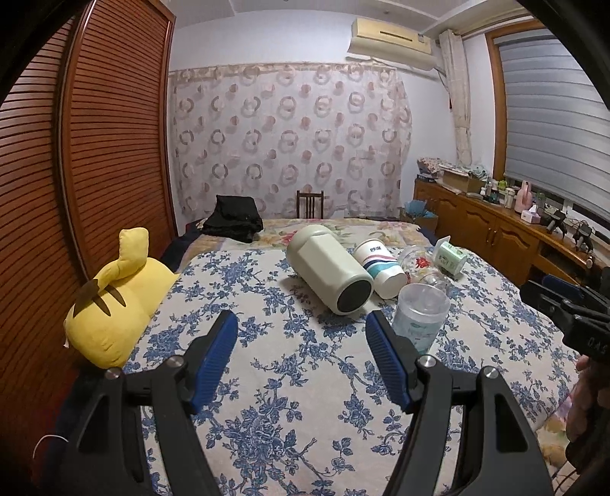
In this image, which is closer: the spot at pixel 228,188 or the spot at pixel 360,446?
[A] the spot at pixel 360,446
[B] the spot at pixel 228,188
A
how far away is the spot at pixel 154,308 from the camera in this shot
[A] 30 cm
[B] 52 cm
B
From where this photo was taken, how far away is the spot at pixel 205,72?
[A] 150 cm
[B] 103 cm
A
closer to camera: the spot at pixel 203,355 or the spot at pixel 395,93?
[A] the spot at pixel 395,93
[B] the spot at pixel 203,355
B
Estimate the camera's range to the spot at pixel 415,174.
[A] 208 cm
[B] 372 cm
A
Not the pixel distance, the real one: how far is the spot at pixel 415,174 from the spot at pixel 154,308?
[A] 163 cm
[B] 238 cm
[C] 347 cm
B
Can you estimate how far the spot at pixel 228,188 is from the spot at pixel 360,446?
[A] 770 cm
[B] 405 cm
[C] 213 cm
C
